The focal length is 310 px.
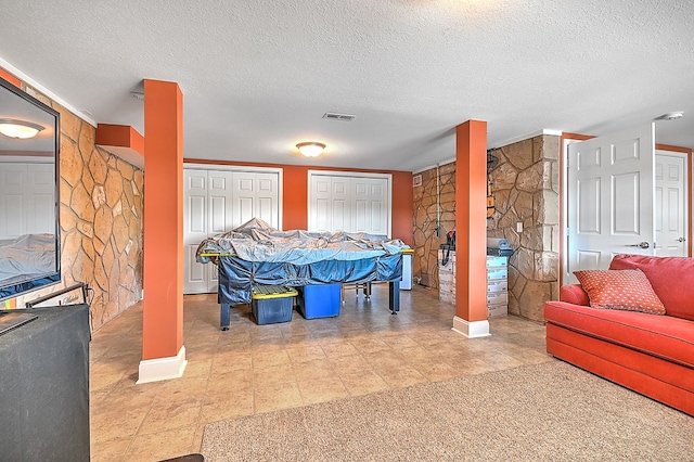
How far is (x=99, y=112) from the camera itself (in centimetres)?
317

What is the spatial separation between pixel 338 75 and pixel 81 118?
2.85m

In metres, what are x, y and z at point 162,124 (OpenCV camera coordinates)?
(-1.46, -0.85, 2.45)

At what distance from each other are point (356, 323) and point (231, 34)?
3.19 meters

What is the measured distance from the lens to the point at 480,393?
2189mm

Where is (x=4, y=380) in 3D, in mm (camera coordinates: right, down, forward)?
(-865, 377, 783)

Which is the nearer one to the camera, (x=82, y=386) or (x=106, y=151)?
(x=82, y=386)

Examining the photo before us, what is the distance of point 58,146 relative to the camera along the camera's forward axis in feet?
4.73

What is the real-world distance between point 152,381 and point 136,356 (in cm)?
64

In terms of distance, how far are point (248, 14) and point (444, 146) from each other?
354cm

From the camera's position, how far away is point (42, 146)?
1.33m

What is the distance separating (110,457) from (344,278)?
8.84ft

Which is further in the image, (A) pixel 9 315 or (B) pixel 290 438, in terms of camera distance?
(B) pixel 290 438

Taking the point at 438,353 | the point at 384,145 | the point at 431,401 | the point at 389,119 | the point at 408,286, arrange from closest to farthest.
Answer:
the point at 431,401 < the point at 438,353 < the point at 389,119 < the point at 384,145 < the point at 408,286

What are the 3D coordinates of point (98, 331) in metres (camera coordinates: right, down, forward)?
(-2.79, 1.13, 3.48)

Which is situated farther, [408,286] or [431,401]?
[408,286]

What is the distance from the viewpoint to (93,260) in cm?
354

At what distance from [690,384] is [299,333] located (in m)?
3.10

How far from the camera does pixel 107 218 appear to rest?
12.8 feet

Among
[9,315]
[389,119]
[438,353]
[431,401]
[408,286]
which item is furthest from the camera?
[408,286]

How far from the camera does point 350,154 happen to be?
5.15 meters

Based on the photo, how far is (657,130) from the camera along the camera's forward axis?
153 inches

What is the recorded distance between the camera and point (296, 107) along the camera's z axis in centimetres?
309
